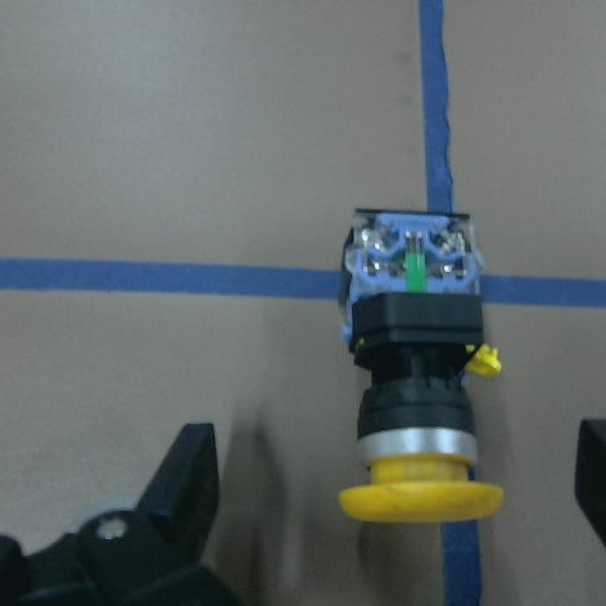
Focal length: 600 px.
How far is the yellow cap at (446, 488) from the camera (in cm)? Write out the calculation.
True size: about 3.3 cm
Edges: (351, 488), (500, 488)
Apparent size = 500 - 351 = 149 px
Depth = focal length * true size / apparent size = 600 * 3.3 / 149 = 13.3 cm
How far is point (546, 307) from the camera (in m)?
0.188
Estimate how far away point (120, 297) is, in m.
0.177
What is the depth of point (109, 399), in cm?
16.4
